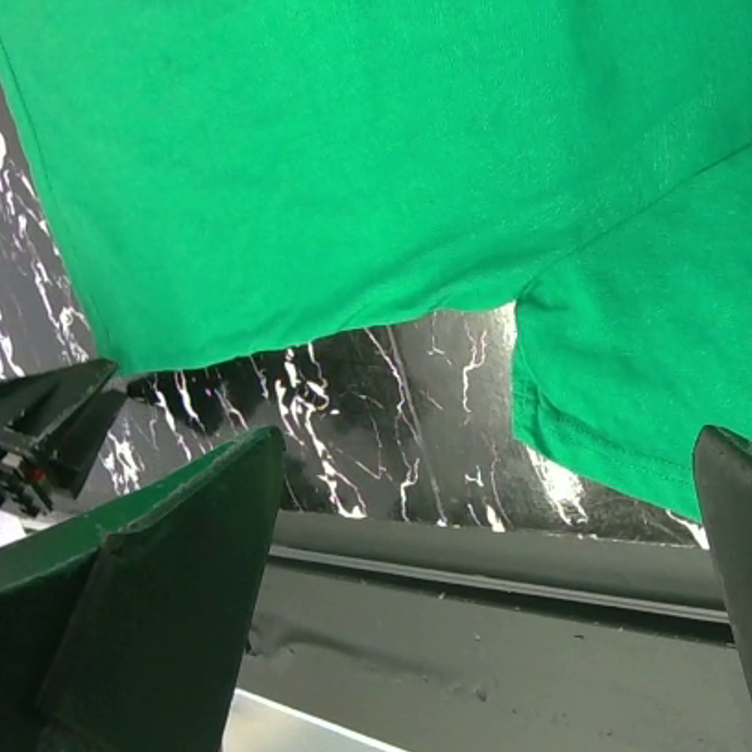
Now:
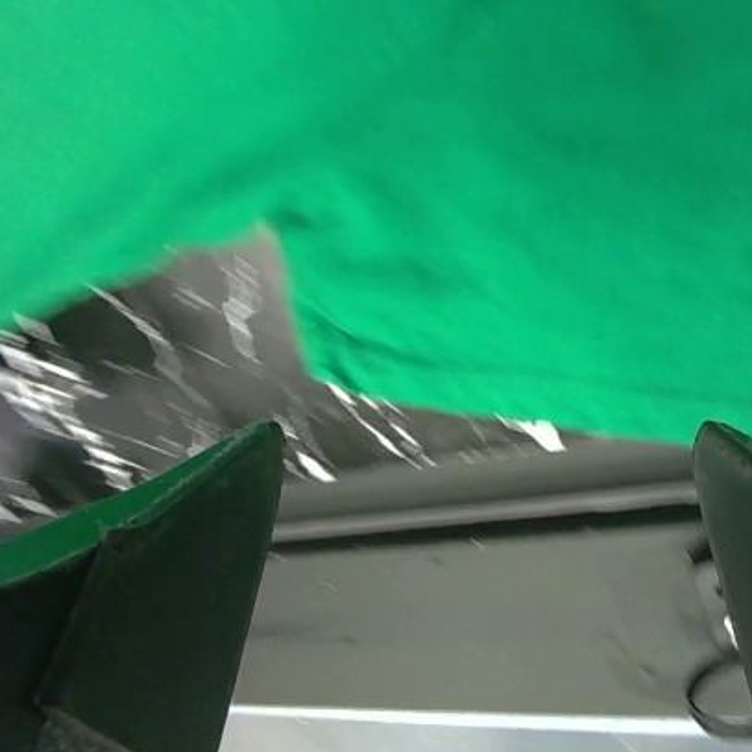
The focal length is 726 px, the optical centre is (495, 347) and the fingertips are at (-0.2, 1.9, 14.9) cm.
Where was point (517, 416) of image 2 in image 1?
[684, 513]
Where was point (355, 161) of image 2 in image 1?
[593, 261]
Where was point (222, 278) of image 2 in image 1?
[469, 345]
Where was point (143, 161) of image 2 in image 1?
[432, 238]
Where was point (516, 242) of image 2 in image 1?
[713, 354]
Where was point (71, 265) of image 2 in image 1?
[354, 306]
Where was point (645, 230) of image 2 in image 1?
out of view
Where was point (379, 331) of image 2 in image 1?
[579, 408]
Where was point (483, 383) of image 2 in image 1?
[659, 474]
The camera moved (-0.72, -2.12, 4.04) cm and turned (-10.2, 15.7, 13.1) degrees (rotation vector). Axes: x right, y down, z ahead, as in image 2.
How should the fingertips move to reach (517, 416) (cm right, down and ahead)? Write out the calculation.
Match in image 1: (684, 513)
Lens distortion: small
With the camera's turn undone = (684, 513) rotated by (10.2, -15.7, -13.1) degrees = (497, 356)
Shift in y = 356 − 416 = -60 px
Pixels from centre = 356 − 347 = 9 px
Depth = (focal length × move down − pixels from centre × move ahead) ÷ shift = (726 × (-2.12) − 9 × 4.04) ÷ (-60) = (-1539.12 − 36.36) ÷ (-60) = -1575.48 ÷ (-60) = 26.3 cm
Right of the camera = (x − centre x) × depth ÷ focal length = (517 − 495) × 26.3 ÷ 726 = 0.8 cm
Down from the camera = (y − centre y) × depth ÷ focal length = (416 − 347) × 26.3 ÷ 726 = 2.5 cm
From the fingertips = (right, down, depth) − fingertips = (0.8, 2.5, 26.3) − (-0.2, 1.9, 14.9) = (1.0, 0.6, 11.4) cm
Would the fingertips close on that exact spot? no
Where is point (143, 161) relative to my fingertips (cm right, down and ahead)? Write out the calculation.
Match in image 1: (432, 238)
Lens distortion: small, but there's too little parallax to triangulate reliably
Depth ≈ 23.8 cm
Right of the camera ≈ -11.7 cm
Down from the camera ≈ -6.2 cm
From the fingertips = (right, down, depth) − fingertips = (-11.7, -6.2, 23.8) − (-0.2, 1.9, 14.9) = (-11.5, -8.1, 8.9) cm
Would the fingertips close on that exact spot? no
